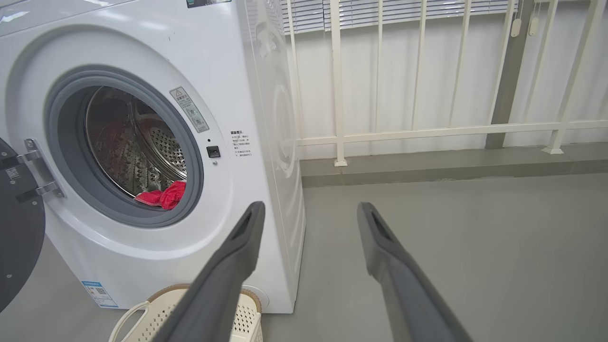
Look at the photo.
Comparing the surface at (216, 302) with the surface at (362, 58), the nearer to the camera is the surface at (216, 302).
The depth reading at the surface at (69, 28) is 35.8 cm.
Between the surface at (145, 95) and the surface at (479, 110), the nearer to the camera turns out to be the surface at (145, 95).
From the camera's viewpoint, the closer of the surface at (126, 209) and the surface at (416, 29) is the surface at (126, 209).
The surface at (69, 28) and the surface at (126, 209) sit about 37.4 cm from each other.
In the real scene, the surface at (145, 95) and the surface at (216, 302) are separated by 46.8 cm, point to point.
